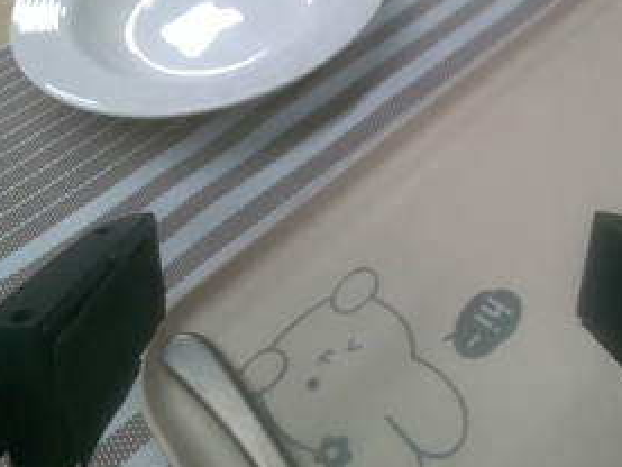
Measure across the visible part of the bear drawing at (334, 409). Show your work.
True span ≈ 5.7 cm
Opposite edges: (284, 444), (417, 351)
Span in pixels = sqrt((417 - 284)^2 + (444 - 351)^2) = 162 px
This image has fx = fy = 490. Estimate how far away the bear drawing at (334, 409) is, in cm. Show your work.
Depth = focal length * true span / span in pixels = 490 * 5.7 / 162 = 17.2 cm
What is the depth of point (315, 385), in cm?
17.7
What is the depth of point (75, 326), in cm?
6.4
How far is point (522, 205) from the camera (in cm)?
20.6
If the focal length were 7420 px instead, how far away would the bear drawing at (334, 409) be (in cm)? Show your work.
Depth = focal length * true span / span in pixels = 7420 * 5.7 / 162 = 261.1 cm
